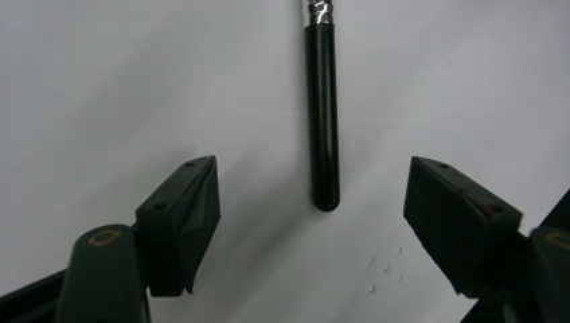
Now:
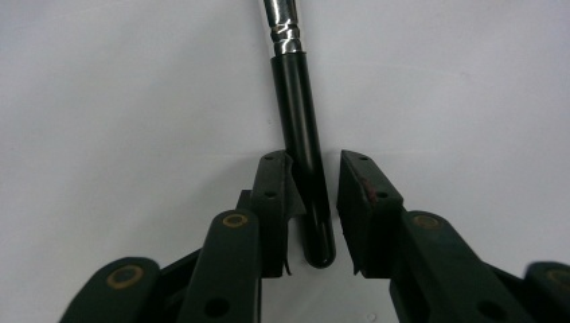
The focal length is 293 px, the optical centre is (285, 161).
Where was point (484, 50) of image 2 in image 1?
[464, 45]
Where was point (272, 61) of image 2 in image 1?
[306, 30]
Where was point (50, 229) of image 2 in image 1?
[85, 162]
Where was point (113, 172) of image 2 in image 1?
[154, 113]
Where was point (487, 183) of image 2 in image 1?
[460, 151]
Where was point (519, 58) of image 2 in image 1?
[487, 55]
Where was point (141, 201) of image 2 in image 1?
[179, 142]
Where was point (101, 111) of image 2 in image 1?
[149, 54]
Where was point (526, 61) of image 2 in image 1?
[491, 58]
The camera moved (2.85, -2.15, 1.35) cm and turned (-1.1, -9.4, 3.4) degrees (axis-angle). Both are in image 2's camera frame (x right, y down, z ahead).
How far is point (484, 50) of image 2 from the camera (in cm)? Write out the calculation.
In image 1: (464, 45)
Lens distortion: small
Corrected for the turn = (464, 45) rotated by (1.1, 9.4, -3.4) degrees = (531, 10)
Parallax in x = 531 - 484 = 47 px
Pixels from centre = 531 - 285 = 246 px
Depth = (focal length × move right - pixels from centre × move ahead) / parallax = (293 × 2.85 - 246 × 1.35) / 47 = (835.05 - 332.1) / 47 = 502.95 / 47 = 10.7 cm
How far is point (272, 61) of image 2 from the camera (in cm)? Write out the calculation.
In image 1: (306, 30)
Lens distortion: small
Corrected for the turn = (306, 30) rotated by (1.1, 9.4, -3.4) degrees = (347, 17)
Parallax in x = 347 - 272 = 75 px
Pixels from centre = 347 - 285 = 62 px
Depth = (focal length × move right - pixels from centre × move ahead) / parallax = (293 × 2.85 - 62 × 1.35) / 75 = (835.05 - 83.7) / 75 = 751.35 / 75 = 10.0 cm
